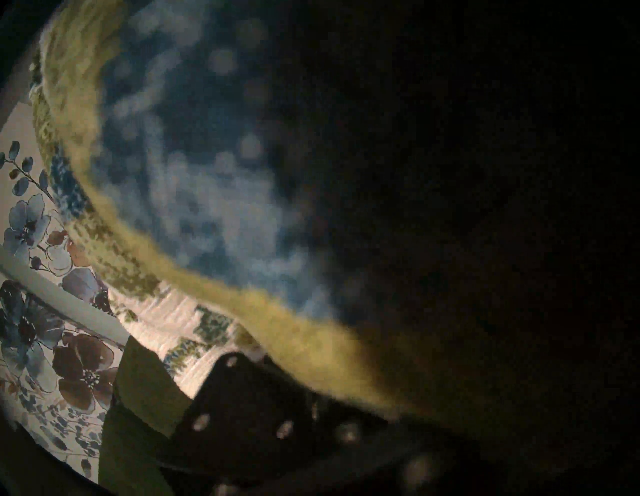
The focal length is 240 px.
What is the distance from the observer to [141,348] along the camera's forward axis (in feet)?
1.591

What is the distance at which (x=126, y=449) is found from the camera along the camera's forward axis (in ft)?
1.346

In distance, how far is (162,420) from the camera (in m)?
0.447

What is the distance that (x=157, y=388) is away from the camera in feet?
1.512

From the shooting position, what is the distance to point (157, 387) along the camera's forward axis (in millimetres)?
461

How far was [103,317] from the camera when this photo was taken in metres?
0.739

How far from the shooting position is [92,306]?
2.385 feet

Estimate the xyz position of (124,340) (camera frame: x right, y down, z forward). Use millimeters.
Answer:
(-693, 326, 756)

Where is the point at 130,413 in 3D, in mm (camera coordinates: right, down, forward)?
(-445, 388, 465)

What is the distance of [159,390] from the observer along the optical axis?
45.9 centimetres

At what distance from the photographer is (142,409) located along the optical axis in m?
0.457
